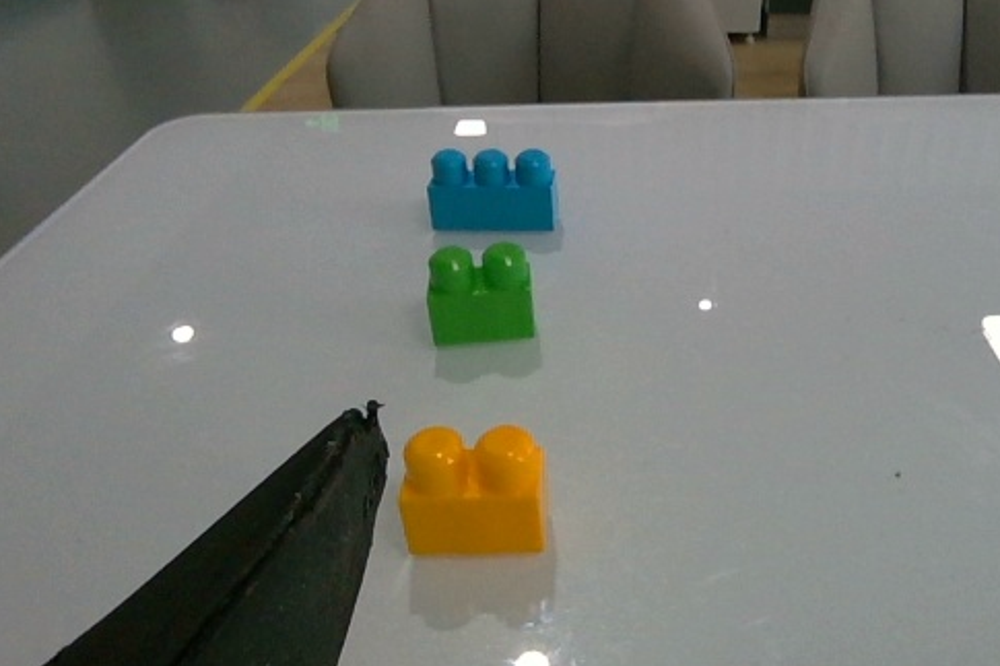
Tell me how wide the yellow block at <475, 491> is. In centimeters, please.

6.5 cm

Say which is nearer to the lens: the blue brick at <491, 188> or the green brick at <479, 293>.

The green brick

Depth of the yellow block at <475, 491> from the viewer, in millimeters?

366 mm

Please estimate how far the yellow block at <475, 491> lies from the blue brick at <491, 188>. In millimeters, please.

295 mm

